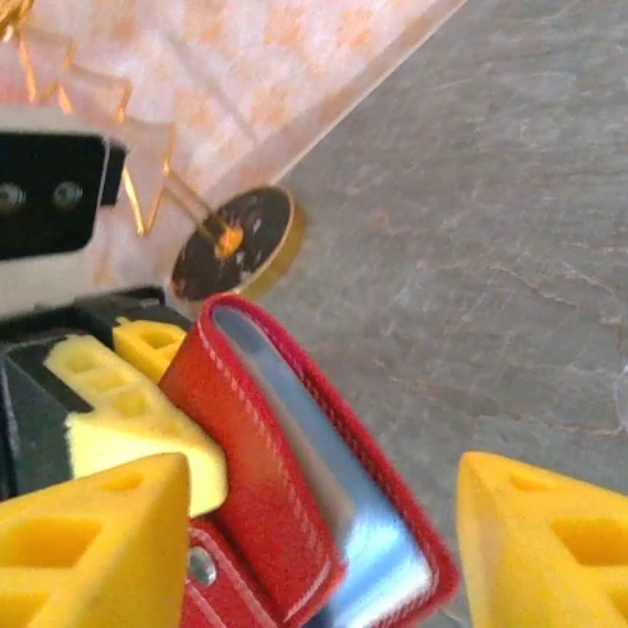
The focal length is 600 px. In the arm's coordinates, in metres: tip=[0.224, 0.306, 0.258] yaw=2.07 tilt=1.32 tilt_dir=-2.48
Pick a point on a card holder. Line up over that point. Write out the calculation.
Card holder: at (273, 476)
Going straight down, the gripper lands at: (441, 569)
Gap right in the picture ≈ -0.026 m
Gap up in the picture ≈ 0.017 m
Picture right, in the arm's axes = (cos(yaw), sin(yaw)) = (cos(2.07), sin(2.07)) = (-0.479, 0.878)
Picture up, in the arm's axes = (-sin(yaw), cos(yaw)) = (-0.878, -0.479)
Move = gap right * picture right + gap up * picture up = -0.026 * (-0.479, 0.878) + 0.017 * (-0.878, -0.479) = (-0.002, -0.031) m
Target = tip + move = (0.224, 0.306) + (-0.002, -0.031) = (0.222, 0.275) m
Distance to move = sqrt((-0.002)^2 + (-0.031)^2) = 0.031 m
Lined up before moving (within 0.02 m)? 0.031 >= 0.02, so no
